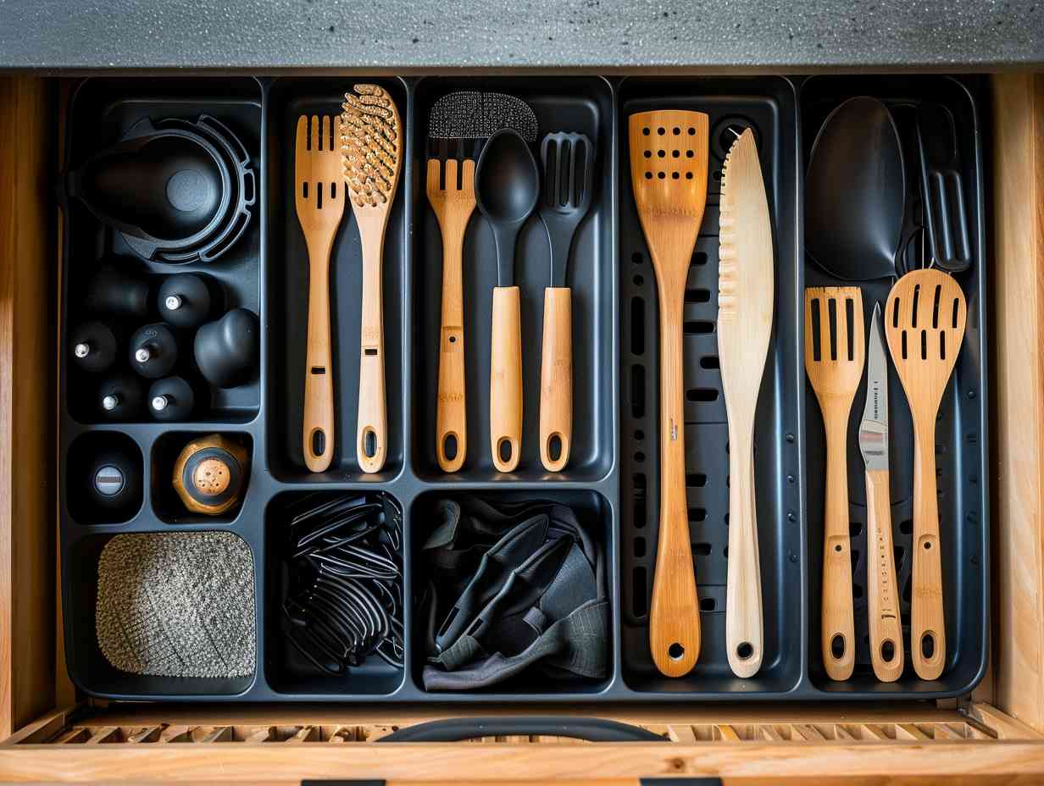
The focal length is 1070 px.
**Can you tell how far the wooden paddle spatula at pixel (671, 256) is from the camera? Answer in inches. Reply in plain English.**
The wooden paddle spatula at pixel (671, 256) appears at a camera distance of 26.2in.

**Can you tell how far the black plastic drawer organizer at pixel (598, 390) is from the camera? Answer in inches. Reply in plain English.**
The black plastic drawer organizer at pixel (598, 390) appears at a camera distance of 27.1in.

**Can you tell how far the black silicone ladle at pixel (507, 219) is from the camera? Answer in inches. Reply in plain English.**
The black silicone ladle at pixel (507, 219) appears at a camera distance of 26.6in.

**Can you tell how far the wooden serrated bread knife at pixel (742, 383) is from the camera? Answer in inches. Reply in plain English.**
The wooden serrated bread knife at pixel (742, 383) appears at a camera distance of 25.9in.

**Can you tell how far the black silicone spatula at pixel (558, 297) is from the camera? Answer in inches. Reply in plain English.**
The black silicone spatula at pixel (558, 297) appears at a camera distance of 26.2in.

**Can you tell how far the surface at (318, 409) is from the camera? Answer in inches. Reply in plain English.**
The surface at (318, 409) appears at a camera distance of 26.5in.

